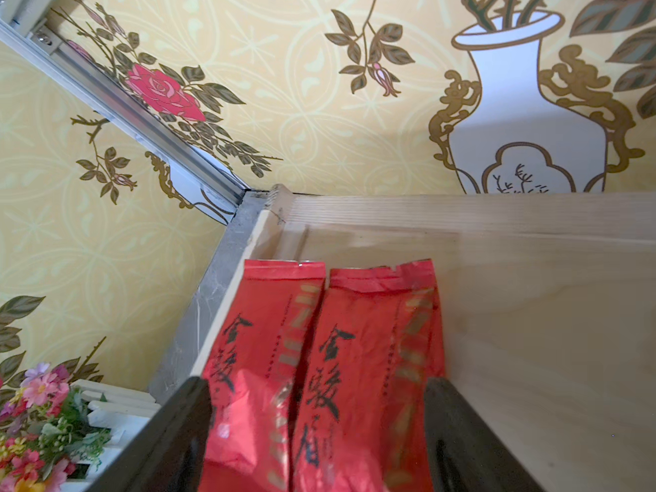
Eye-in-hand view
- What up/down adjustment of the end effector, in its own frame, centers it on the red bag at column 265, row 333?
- Down 3.9 centimetres.
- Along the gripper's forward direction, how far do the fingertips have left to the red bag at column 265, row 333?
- 5.8 centimetres.
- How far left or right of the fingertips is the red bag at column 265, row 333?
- Left 2.3 centimetres.
